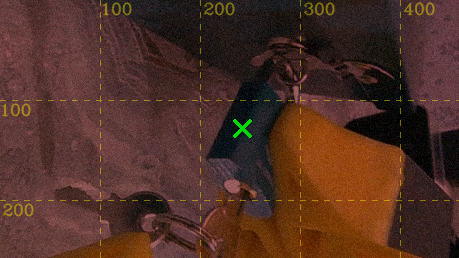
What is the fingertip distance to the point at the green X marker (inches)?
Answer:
Roughly 1.1 inches.
